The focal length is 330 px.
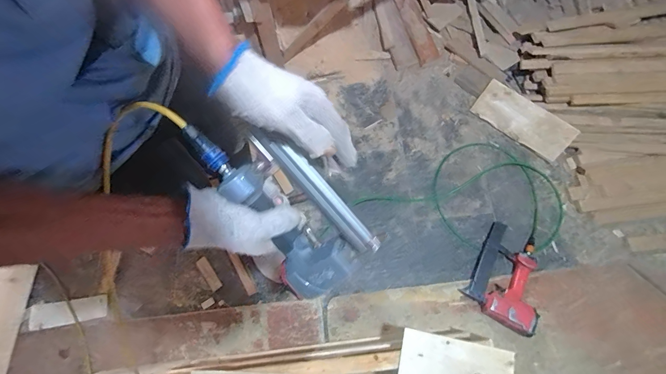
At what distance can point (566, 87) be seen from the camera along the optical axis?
1.191 m

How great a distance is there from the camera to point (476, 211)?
118.6cm

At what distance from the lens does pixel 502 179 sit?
121.2 centimetres

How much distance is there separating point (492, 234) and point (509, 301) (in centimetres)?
23.6

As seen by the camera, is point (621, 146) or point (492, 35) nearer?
point (621, 146)

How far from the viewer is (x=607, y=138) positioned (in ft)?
3.805

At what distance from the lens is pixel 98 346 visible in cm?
108.4

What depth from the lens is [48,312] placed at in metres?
1.122

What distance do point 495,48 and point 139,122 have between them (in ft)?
4.424

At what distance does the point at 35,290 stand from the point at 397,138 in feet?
4.700

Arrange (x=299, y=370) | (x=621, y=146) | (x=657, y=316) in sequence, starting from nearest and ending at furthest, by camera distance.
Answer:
(x=299, y=370), (x=657, y=316), (x=621, y=146)

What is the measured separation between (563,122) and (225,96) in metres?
1.266

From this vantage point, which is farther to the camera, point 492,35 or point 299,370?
point 492,35

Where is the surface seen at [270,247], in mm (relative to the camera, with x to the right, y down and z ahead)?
(-81, 79, 423)

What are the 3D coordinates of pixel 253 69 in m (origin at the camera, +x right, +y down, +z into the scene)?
(-0.075, -0.111, 0.307)

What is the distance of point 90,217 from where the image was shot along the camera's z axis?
1.088ft

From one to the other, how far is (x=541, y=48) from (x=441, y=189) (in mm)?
641

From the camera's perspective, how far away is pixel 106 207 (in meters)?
0.340

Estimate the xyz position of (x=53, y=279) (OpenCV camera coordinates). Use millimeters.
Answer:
(-992, 330, 1158)

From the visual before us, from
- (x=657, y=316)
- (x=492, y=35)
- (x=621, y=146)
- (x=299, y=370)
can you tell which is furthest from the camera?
(x=492, y=35)

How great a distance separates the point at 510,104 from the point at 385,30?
590 mm

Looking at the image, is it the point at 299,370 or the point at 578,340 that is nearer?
the point at 299,370

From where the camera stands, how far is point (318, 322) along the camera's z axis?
1.090 m
